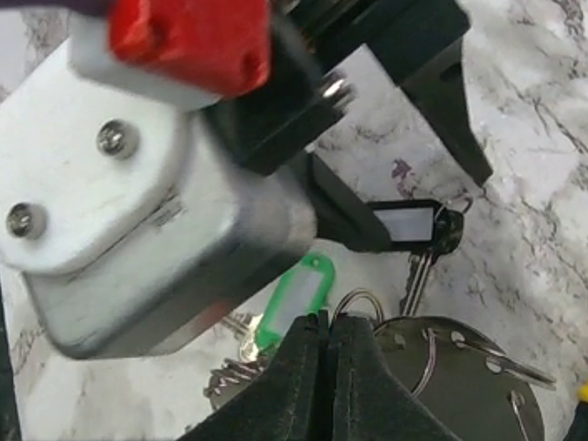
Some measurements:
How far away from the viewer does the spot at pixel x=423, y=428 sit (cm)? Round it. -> Roughly 8 centimetres from the viewpoint.
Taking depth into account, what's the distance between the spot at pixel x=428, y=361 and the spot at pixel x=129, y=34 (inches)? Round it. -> Approximately 4 inches.
